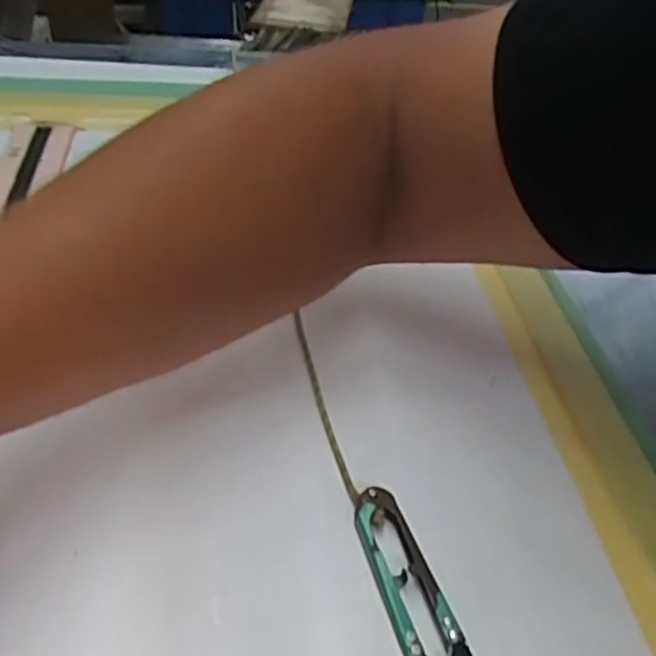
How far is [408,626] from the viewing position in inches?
9.99

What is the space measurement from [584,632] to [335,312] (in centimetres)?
19.9

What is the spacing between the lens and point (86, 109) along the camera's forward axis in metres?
0.558

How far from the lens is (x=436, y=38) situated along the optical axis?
0.300 metres

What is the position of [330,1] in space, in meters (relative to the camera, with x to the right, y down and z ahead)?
(0.007, -0.830, 1.821)

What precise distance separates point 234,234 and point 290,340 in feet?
0.357

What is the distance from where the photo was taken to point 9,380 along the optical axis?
22.2cm

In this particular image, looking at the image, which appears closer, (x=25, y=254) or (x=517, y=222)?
(x=25, y=254)

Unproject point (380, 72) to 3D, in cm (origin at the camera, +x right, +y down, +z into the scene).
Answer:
(2.2, -10.6, 29.6)

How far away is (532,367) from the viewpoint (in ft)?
1.210

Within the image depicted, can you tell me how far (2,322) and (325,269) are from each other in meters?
0.138

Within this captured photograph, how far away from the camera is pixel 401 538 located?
0.281 meters

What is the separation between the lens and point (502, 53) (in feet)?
0.899

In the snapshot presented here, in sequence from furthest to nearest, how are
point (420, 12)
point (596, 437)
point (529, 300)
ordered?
point (420, 12)
point (529, 300)
point (596, 437)

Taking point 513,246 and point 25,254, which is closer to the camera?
point 25,254

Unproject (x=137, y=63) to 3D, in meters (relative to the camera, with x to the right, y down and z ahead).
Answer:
(-0.170, -0.236, 0.635)

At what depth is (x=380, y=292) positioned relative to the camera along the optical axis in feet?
1.329

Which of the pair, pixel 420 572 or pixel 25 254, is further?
pixel 420 572

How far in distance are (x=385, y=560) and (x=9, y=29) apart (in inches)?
75.93

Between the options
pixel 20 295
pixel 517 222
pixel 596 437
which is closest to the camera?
pixel 20 295

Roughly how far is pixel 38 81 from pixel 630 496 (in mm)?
543

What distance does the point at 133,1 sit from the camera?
8.108 ft
